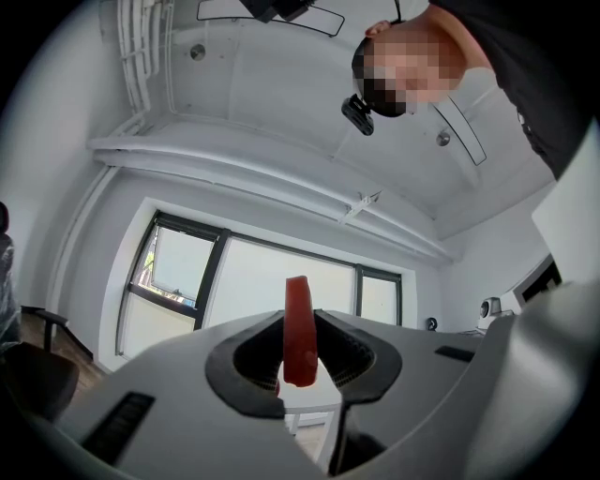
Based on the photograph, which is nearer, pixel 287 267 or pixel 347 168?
pixel 287 267

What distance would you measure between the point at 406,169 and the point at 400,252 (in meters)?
1.224

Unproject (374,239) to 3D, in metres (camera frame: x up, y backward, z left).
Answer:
(0.024, -1.565, -0.879)

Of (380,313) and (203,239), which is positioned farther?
(380,313)

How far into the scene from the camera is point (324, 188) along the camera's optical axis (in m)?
0.954

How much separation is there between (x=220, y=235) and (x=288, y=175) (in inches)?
35.69

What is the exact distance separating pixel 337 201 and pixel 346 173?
0.875 m

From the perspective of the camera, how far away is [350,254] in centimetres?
146.3

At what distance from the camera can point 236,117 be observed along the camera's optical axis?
1.389 meters

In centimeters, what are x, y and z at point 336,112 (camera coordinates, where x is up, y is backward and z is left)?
(147.6, -125.0, -40.6)

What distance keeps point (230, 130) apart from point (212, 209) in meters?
1.139

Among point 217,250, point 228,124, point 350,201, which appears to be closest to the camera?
point 350,201

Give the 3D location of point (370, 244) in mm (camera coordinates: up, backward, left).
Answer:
(-31, -1566, -829)

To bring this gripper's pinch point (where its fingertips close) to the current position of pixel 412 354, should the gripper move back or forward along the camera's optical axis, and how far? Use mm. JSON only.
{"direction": "back", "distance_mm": 63}

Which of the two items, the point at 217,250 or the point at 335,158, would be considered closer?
the point at 217,250

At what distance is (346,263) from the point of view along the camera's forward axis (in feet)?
5.557

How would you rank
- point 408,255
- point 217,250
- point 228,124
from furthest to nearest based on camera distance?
point 408,255
point 228,124
point 217,250

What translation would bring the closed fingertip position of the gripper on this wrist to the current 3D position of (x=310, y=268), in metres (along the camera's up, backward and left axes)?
(-0.256, -1.484, -0.111)

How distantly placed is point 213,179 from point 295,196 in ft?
2.200

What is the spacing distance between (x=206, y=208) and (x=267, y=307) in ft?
3.590

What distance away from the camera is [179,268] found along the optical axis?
4.059 feet

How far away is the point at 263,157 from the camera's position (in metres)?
0.847

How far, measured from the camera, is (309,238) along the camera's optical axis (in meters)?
1.324

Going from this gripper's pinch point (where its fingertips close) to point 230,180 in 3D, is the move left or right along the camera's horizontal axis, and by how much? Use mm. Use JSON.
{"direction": "left", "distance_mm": 541}

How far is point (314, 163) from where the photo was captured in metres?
1.617

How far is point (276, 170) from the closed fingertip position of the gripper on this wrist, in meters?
0.939

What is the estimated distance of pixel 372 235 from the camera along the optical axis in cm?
149.6
